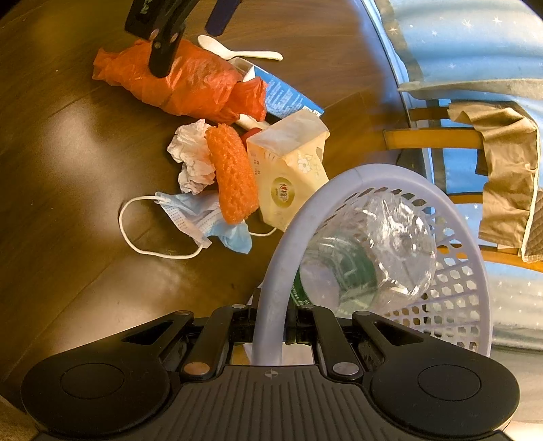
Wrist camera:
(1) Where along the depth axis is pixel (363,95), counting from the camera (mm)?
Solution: 497 mm
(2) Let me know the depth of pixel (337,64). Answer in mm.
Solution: 414 mm
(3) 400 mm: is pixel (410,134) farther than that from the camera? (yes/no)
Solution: yes
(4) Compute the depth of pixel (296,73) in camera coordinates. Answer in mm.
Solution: 332 mm
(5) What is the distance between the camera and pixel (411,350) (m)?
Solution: 0.060 m
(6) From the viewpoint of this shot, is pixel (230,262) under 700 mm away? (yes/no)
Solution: yes
